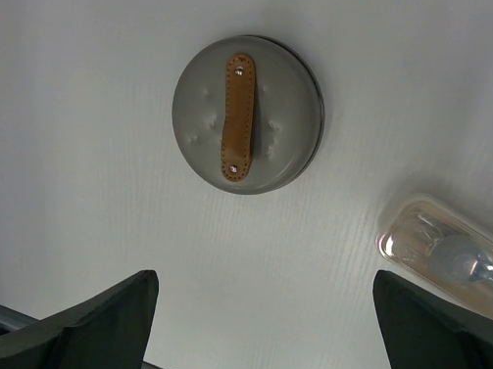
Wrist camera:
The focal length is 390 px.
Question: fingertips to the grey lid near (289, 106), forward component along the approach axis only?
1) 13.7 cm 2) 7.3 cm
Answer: 1

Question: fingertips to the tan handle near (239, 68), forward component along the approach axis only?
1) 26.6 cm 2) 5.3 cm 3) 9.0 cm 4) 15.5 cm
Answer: 4

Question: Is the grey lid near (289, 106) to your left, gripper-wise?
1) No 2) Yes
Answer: 1

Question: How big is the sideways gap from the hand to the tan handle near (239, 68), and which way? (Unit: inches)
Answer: 0.6 in to the left

